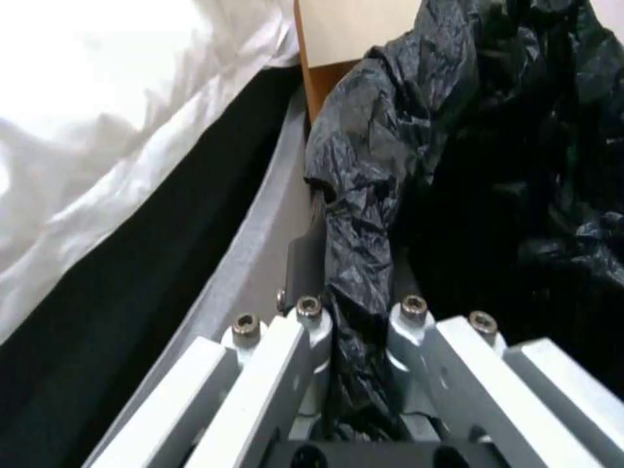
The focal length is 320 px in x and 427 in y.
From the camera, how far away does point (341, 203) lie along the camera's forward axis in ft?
0.370

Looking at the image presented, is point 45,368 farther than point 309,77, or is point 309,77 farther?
point 309,77

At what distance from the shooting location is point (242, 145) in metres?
0.528

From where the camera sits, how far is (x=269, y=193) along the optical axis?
567 millimetres

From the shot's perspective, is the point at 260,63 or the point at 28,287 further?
the point at 260,63

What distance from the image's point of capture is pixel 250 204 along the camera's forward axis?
544mm

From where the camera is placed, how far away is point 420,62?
0.134 m

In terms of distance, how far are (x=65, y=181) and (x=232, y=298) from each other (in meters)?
0.228

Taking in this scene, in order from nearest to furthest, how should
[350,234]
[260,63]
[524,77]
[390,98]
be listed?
[350,234], [390,98], [524,77], [260,63]

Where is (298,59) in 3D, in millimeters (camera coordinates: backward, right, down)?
(-696, -29, -288)

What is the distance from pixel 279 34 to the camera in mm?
499

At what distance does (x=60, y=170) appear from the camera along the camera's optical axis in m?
0.228

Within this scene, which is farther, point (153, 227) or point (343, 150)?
point (153, 227)

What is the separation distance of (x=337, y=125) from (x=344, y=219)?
0.100 ft

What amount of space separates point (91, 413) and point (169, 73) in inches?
10.14

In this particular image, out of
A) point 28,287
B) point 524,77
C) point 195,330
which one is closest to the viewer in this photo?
point 524,77

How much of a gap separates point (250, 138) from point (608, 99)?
48.4cm

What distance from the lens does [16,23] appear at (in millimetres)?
201

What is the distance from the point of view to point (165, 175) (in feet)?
1.137

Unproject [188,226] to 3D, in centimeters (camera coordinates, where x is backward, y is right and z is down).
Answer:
(-40.3, -15.6, -0.7)

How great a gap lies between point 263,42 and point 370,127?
408 millimetres

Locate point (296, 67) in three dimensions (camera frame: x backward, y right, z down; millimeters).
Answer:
(-753, -34, -298)

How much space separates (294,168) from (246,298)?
25.7 centimetres
